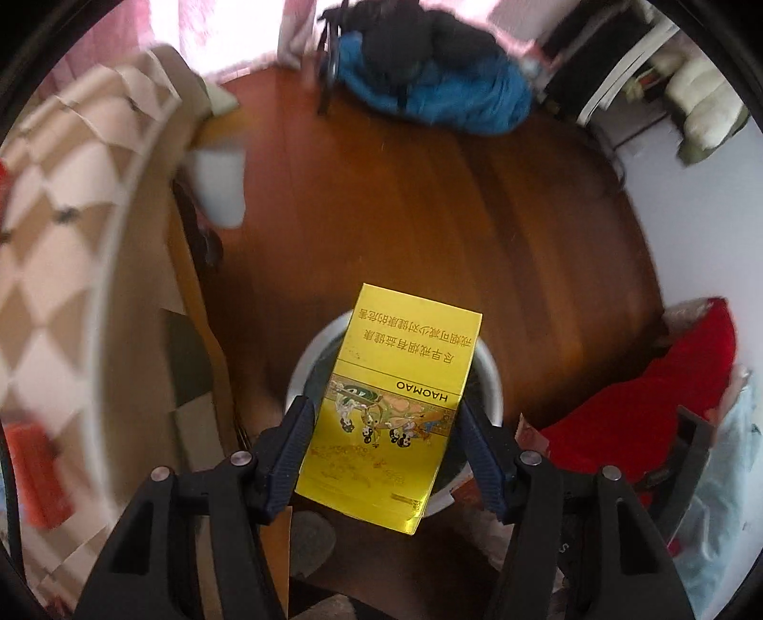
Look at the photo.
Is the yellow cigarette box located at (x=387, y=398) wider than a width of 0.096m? No.
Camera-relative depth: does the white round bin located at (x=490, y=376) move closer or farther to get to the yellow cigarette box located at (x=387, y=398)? Closer.
